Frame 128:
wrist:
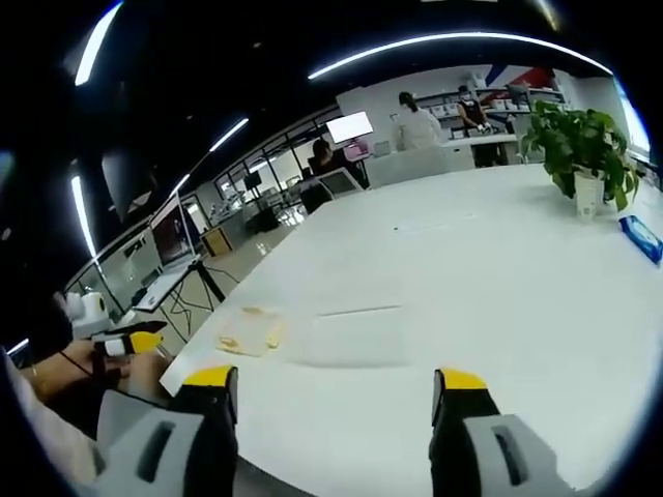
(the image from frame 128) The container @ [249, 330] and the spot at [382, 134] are 462.7 centimetres apart.
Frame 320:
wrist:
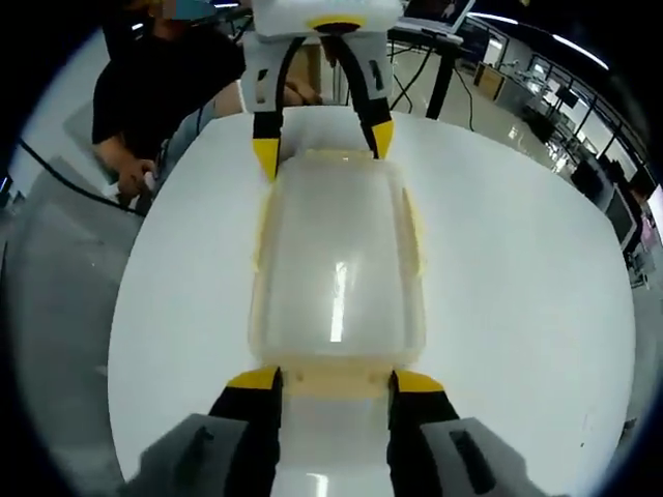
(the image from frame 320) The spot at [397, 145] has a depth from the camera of 21.4 centimetres.
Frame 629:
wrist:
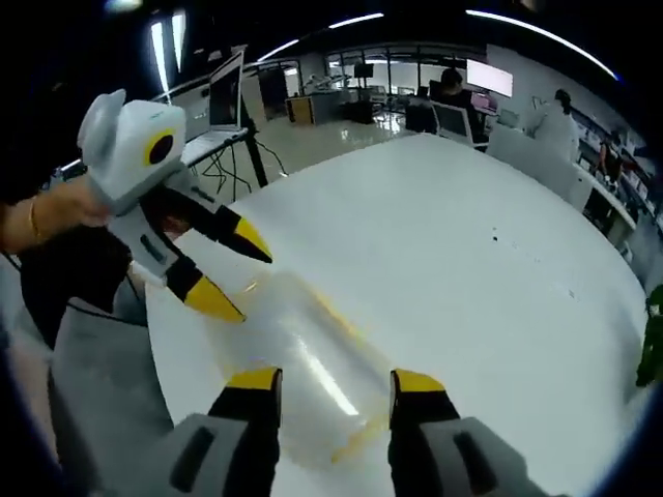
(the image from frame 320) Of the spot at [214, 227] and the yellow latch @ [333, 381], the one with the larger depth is the spot at [214, 227].
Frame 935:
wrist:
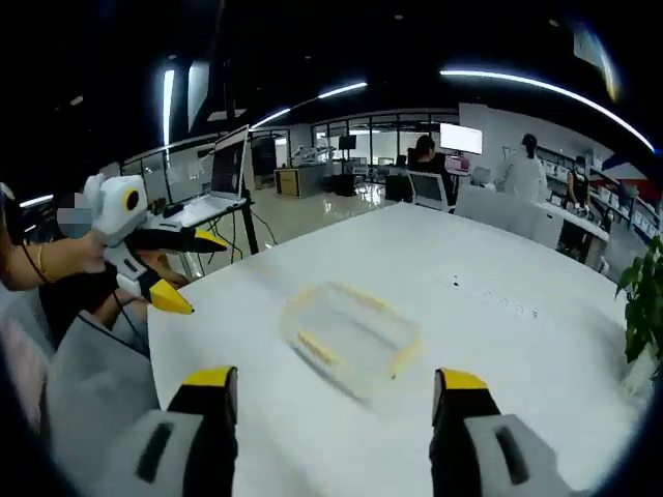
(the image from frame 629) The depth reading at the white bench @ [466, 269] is 29.5 centimetres.
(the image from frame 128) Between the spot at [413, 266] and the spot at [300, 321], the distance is 24.2 centimetres.
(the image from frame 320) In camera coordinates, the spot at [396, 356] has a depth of 12.5 centimetres.
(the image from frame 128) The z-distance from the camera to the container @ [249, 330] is 43.0 centimetres.
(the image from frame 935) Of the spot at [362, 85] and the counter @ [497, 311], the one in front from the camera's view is the counter @ [497, 311].
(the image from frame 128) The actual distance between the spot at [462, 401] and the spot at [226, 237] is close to 470.9 centimetres.
